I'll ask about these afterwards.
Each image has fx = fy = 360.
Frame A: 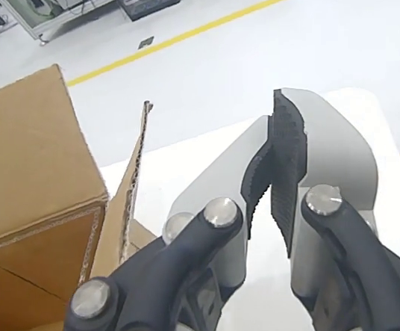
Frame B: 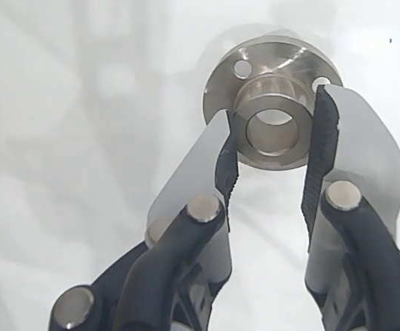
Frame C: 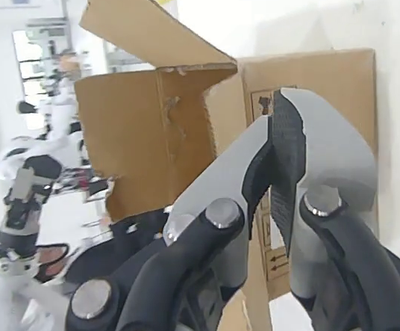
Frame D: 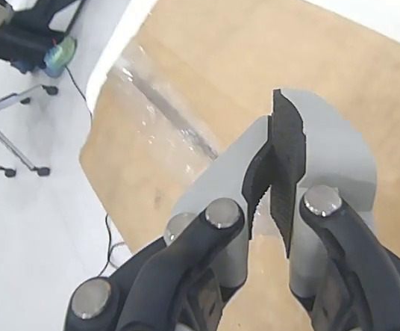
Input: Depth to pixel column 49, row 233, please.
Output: About 2.11 m
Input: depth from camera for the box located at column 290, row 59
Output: About 0.22 m
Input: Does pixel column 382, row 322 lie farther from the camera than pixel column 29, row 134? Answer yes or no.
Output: No
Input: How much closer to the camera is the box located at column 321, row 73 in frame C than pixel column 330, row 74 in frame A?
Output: 1.10 m
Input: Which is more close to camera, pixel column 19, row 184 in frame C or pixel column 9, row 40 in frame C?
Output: Pixel column 19, row 184 in frame C
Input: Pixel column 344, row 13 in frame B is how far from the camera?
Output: About 0.13 m
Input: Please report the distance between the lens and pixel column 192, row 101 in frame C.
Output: About 0.60 m
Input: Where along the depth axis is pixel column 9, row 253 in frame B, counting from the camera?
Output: About 0.28 m
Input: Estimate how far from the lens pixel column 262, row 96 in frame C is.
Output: About 0.30 m
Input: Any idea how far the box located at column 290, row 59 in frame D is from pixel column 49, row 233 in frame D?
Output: About 2.11 m
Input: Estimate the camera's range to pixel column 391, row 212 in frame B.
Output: About 0.09 m
